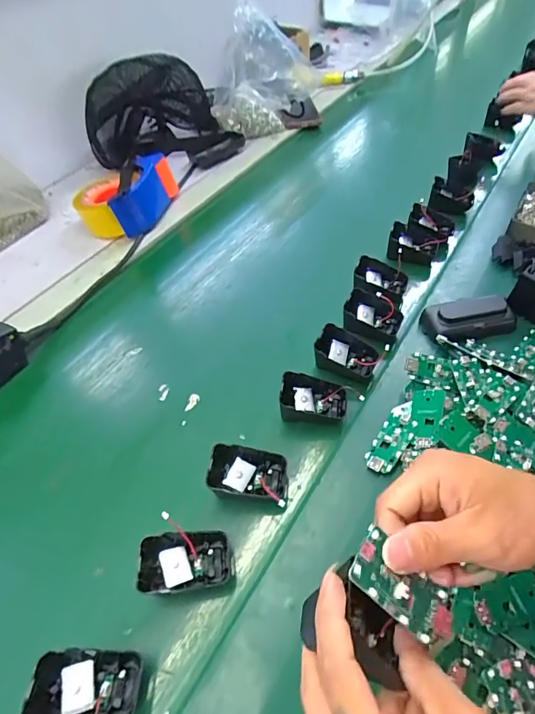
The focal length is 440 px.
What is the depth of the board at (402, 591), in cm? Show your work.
Edges: (354, 555), (452, 634)
Real span ≈ 6.7 cm
Span in the image = sqrt((452 - 354)^2 + (634 - 555)^2) = 126 px
Distance = focal length * real span / span in the image = 440 * 6.7 / 126 = 23.4 cm
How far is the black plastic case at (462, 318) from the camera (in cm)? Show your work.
Edges: (419, 325), (513, 312)
Real span ≈ 11.1 cm
Span in the image = sqrt((513 - 419)^2 + (325 - 312)^2) = 95 px
Distance = focal length * real span / span in the image = 440 * 11.1 / 95 = 51.4 cm
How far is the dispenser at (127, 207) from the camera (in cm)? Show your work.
Edges: (87, 227), (175, 176)
Real span ≈ 15.6 cm
Span in the image = sqrt((175 - 87)^2 + (227 - 176)^2) = 102 px
Distance = focal length * real span / span in the image = 440 * 15.6 / 102 = 67.3 cm
